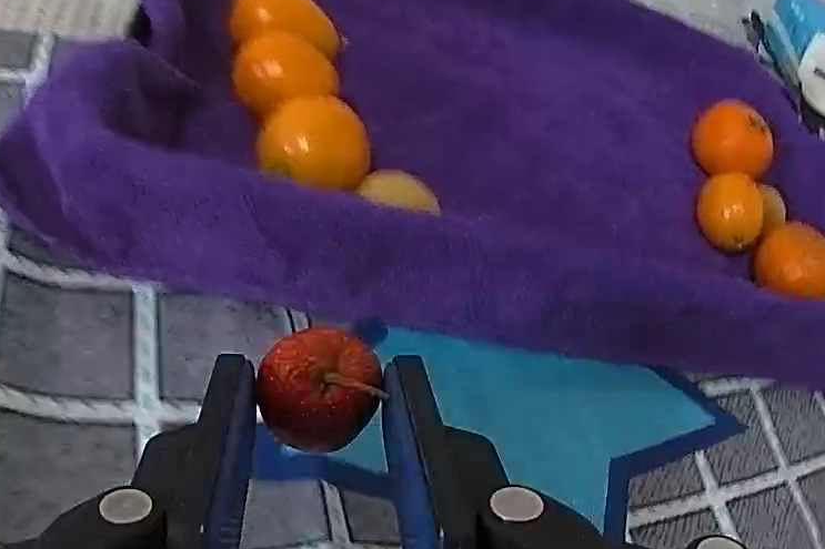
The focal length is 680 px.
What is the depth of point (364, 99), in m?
0.255
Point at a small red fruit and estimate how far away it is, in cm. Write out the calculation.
Location: (318, 389)
Edges: (315, 452), (321, 328)
Span in pixels = sqrt((321 - 315)**2 + (452 - 328)**2) = 124 px
Real span ~ 2.3 cm
Depth = focal length * real span / span in pixels = 680 * 2.3 / 124 = 12.6 cm
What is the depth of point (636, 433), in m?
0.185
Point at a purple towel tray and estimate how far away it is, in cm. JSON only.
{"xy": [506, 88], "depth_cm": 28.9}
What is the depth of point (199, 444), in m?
0.090
